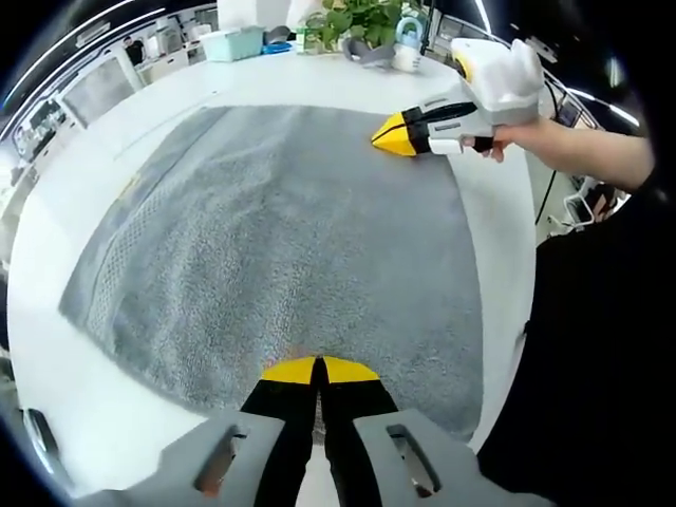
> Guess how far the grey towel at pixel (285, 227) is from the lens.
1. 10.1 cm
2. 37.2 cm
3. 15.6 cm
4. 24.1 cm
3
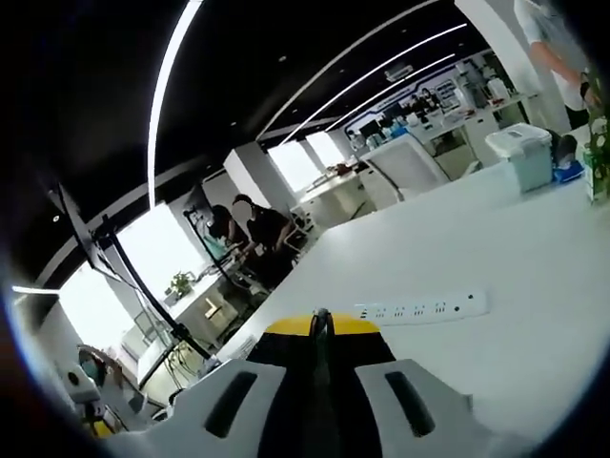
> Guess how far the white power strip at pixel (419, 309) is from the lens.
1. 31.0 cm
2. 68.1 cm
1
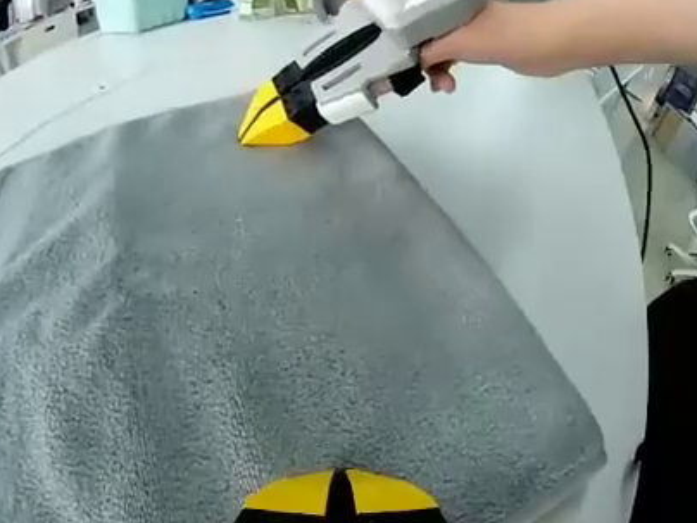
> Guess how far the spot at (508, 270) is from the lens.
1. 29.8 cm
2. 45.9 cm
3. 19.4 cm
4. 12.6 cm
3
